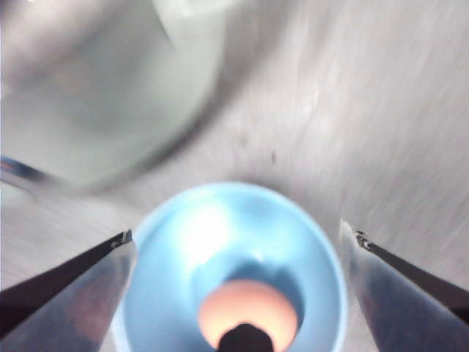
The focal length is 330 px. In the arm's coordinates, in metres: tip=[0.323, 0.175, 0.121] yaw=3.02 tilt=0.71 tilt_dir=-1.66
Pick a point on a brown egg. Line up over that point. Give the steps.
Brown egg: at (251, 302)
Going straight down, the gripper lands at: (241, 258)
Gap right in the picture ≈ 0.006 m
Gap up in the picture ≈ -0.025 m
Picture right, in the arm's axes = (cos(yaw), sin(yaw)) = (cos(3.02), sin(3.02)) = (-0.993, 0.121)
Picture up, in the arm's axes = (-sin(yaw), cos(yaw)) = (-0.121, -0.993)
Move = gap right × picture right + gap up × picture up = 0.006 × (-0.993, 0.121) + (-0.025) × (-0.121, -0.993) = (-0.003, 0.026) m
Goal = tip + move = (0.323, 0.175) + (-0.003, 0.026) = (0.320, 0.201) m
Length of the move = √((-0.003)² + 0.026²) = 0.026 m
Lined up already (within 0.02 m)? 0.026 ≥ 0.02, so no
